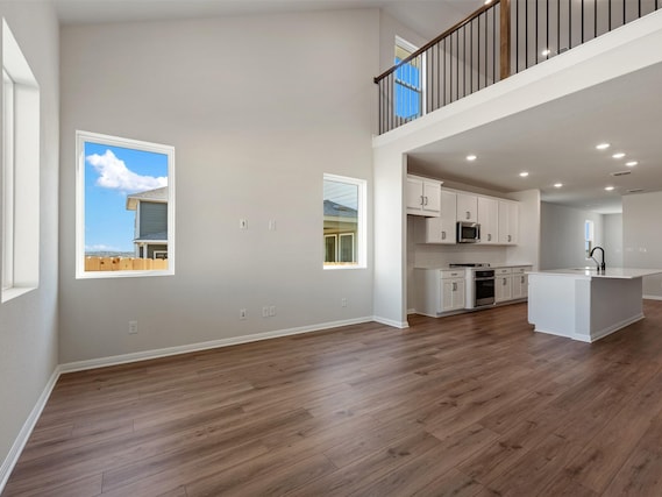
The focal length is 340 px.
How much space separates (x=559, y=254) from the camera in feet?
32.8

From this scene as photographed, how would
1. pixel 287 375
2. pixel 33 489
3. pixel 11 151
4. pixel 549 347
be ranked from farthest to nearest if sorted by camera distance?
pixel 549 347
pixel 287 375
pixel 11 151
pixel 33 489

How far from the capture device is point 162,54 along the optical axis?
3.70m

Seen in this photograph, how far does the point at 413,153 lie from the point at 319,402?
11.8 feet

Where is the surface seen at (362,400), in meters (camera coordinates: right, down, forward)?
(0.25, 1.17, 2.58)

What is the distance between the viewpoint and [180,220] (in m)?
3.77

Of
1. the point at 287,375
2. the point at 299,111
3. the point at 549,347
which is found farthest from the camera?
the point at 299,111

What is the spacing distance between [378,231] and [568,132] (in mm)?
2690

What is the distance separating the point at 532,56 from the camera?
24.8ft

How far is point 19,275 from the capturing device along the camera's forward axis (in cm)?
242

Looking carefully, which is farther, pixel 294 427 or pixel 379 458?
pixel 294 427

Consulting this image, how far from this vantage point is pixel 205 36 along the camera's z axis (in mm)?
3941

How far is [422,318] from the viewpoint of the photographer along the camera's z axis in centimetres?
558

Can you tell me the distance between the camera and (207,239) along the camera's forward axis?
3.93 m

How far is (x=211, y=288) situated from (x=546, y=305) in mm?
4420

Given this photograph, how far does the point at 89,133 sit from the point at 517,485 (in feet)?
14.2

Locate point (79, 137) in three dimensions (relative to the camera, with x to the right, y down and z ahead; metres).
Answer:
(-2.43, -1.07, 3.35)

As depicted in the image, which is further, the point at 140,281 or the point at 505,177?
the point at 505,177

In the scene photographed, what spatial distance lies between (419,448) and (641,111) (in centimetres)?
387

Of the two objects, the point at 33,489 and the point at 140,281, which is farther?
the point at 140,281

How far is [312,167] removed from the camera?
15.4 feet

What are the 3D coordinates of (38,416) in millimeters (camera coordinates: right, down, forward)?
(-2032, 1169, 2413)

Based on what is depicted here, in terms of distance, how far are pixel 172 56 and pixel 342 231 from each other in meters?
3.03
